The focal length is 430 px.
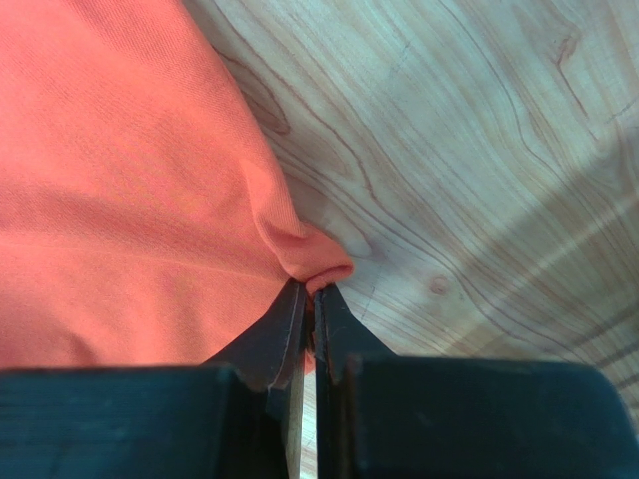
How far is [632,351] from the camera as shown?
19.5cm

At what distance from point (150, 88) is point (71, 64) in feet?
0.07

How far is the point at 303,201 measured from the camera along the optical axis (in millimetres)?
133

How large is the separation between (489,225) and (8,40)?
0.15 metres

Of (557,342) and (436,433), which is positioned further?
(557,342)

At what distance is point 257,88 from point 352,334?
0.07m

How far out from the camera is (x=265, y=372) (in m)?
0.07

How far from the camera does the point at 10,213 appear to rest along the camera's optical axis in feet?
0.41

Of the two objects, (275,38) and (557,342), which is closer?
(275,38)

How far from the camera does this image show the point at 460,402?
3.3 cm

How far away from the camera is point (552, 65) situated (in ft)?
0.39

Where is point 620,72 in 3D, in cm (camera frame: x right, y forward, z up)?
(8.4, 12.0, 4.7)

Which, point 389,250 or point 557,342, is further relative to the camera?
point 557,342

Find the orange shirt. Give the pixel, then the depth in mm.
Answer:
(78, 169), 121 mm

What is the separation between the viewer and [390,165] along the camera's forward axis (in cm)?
13.0

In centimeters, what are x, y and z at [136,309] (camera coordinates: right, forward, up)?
(-6.5, 15.0, -2.5)

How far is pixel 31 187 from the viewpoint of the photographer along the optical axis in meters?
0.12

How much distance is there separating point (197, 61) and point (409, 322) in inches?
4.73
